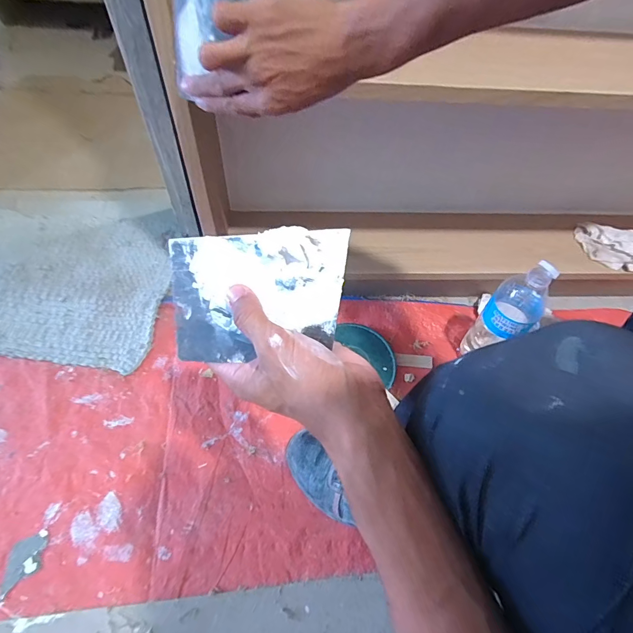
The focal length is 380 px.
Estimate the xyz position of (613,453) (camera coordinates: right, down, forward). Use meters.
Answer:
(0.126, 0.058, 0.163)

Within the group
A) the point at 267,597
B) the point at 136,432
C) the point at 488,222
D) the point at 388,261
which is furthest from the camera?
the point at 488,222

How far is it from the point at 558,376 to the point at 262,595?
0.54 meters

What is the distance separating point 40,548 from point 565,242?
1.06 meters

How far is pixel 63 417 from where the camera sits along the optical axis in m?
0.65

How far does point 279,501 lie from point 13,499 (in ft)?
1.33

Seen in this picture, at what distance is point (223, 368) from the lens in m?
0.28

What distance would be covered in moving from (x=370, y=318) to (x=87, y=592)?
620 mm

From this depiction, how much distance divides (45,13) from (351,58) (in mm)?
1717

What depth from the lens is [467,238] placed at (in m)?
0.77

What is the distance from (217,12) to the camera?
29.9 cm

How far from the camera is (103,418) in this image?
65.2 cm

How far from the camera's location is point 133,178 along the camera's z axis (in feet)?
3.22

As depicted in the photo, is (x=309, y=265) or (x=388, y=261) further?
(x=388, y=261)

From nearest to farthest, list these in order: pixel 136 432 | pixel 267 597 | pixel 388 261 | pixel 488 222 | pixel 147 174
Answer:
1. pixel 267 597
2. pixel 136 432
3. pixel 388 261
4. pixel 488 222
5. pixel 147 174

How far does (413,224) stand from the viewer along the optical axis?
30.45 inches

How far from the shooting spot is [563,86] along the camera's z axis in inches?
17.60

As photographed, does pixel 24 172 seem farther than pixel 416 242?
Yes

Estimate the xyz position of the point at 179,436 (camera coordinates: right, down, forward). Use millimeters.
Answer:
(-229, 201, 640)

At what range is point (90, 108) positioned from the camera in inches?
44.12

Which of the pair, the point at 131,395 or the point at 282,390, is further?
the point at 131,395

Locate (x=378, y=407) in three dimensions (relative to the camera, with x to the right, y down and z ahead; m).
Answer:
(0.039, 0.057, 0.239)

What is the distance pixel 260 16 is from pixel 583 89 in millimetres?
390
